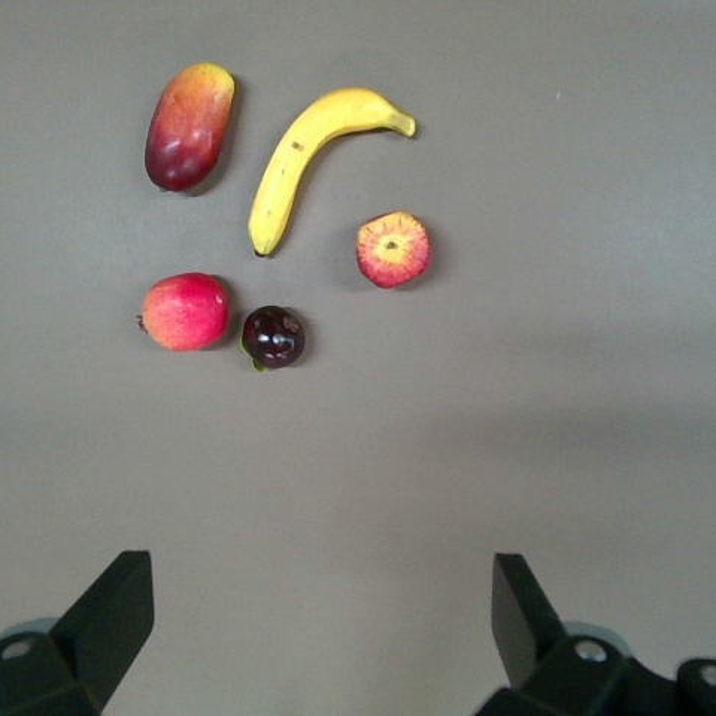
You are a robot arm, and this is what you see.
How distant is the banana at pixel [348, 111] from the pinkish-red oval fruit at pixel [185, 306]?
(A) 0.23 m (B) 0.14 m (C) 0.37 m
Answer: A
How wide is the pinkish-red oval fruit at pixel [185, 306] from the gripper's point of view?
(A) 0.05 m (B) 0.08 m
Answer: B
